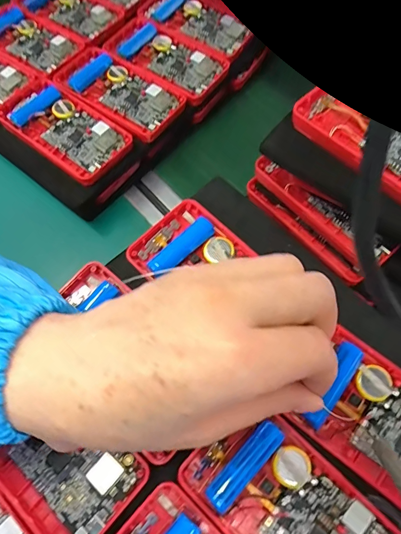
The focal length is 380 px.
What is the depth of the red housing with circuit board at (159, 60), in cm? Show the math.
Opposite edges: (123, 26), (217, 87)
Physical size ≈ 11.3 cm
Size in pixels = √((217 - 123)² + (87 - 26)²) = 112 px
Distance from the camera = focal length × physical size / size in pixels = 380 × 11.3 / 112 = 38.3 cm
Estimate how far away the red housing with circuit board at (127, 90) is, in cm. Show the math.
Opposite edges: (75, 57), (170, 124)
Physical size ≈ 11.1 cm
Size in pixels = √((170 - 75)² + (124 - 57)²) = 116 px
Distance from the camera = focal length × physical size / size in pixels = 380 × 11.1 / 116 = 36.4 cm
